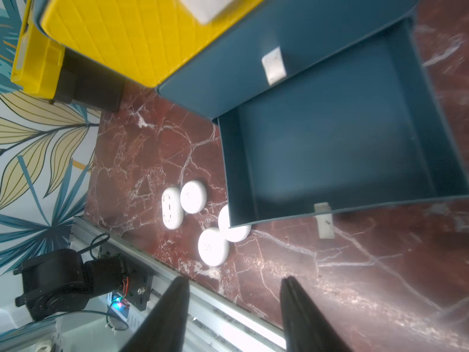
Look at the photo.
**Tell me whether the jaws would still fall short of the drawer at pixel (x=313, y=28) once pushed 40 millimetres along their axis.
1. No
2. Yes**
2

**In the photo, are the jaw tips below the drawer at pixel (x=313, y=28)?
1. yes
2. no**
1

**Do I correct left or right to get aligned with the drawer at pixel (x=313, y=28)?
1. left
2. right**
2

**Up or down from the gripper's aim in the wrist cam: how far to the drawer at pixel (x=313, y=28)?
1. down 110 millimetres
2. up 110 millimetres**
2

